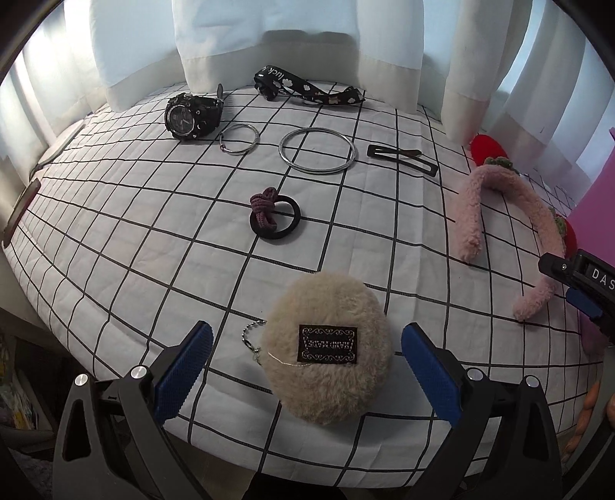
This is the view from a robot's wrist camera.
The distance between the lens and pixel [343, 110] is 24.9 cm.
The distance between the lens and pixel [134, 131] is 24.5 cm.
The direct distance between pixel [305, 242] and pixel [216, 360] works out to 9.7 cm.
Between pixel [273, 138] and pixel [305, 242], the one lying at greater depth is pixel [273, 138].
